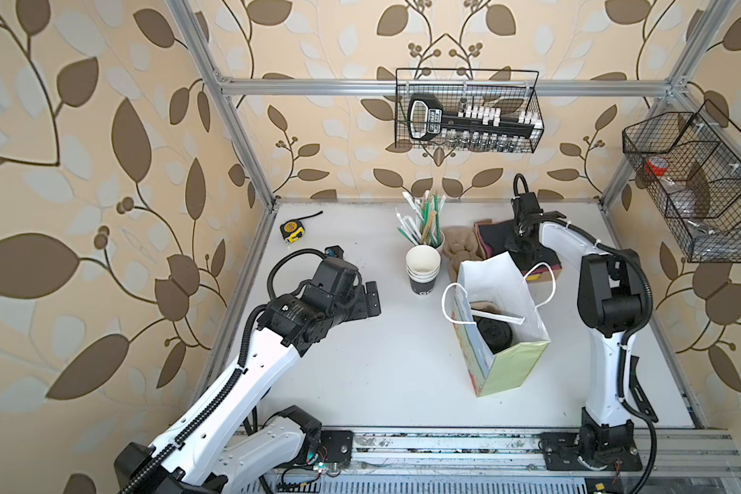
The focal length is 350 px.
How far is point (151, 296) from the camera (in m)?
0.734
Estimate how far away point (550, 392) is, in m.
0.845
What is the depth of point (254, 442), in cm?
55.9
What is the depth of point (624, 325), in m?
0.609
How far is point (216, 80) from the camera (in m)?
0.910
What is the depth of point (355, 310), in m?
0.675
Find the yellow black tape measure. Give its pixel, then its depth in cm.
(290, 230), 111.0 cm
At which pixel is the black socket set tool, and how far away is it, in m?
(427, 120), 0.858 m
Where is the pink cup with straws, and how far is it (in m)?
(426, 229), 0.934 m
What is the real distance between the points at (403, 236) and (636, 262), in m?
0.524
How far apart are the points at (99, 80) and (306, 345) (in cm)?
58.9
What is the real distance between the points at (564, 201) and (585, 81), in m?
0.436
